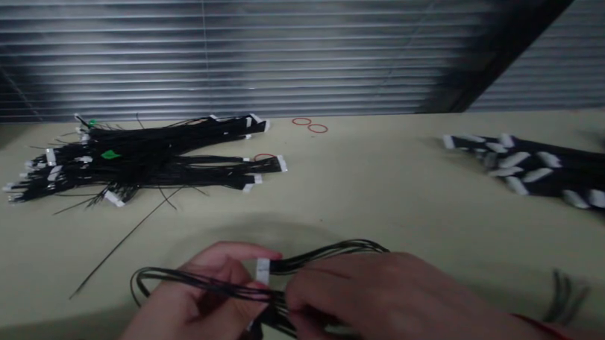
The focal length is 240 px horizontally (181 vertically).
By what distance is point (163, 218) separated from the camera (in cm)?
24.0

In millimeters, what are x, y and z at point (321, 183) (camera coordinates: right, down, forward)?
(22, 23, 346)

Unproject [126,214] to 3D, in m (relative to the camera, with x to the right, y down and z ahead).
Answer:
(-0.191, 0.070, 0.229)

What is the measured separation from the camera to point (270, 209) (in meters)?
0.289

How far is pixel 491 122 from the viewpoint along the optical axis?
0.615 metres

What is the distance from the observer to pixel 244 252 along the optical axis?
0.170 meters

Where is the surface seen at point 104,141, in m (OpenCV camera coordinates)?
(-0.303, -0.055, 0.296)

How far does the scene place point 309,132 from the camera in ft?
1.534

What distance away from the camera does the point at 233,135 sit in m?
0.389

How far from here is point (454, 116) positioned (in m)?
0.631

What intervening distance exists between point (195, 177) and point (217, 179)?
0.101 feet

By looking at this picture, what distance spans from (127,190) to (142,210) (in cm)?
4.0

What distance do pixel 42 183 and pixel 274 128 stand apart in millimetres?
378

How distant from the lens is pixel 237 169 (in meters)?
0.318

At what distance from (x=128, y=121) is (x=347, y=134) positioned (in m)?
0.426

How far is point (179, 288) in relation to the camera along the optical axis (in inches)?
5.55
